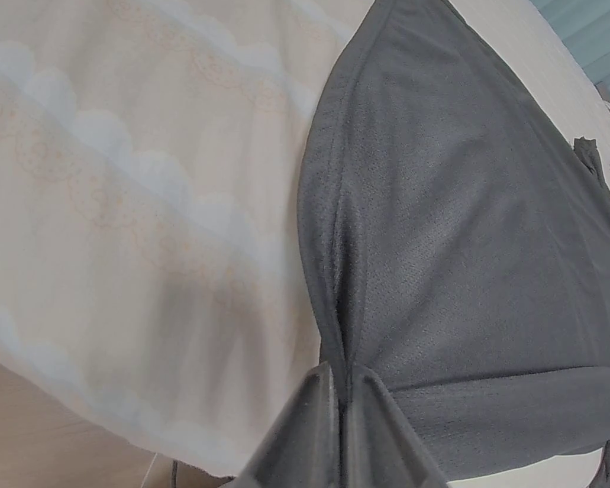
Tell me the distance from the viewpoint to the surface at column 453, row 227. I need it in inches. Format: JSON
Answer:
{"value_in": 6.2}
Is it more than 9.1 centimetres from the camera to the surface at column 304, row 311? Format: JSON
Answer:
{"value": true}
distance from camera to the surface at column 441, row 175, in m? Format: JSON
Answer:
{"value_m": 0.164}
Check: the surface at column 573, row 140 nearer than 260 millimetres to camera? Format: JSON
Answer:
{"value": false}
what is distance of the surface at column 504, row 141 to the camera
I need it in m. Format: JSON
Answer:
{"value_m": 0.212}
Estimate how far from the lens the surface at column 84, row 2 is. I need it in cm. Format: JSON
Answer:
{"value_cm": 10.0}
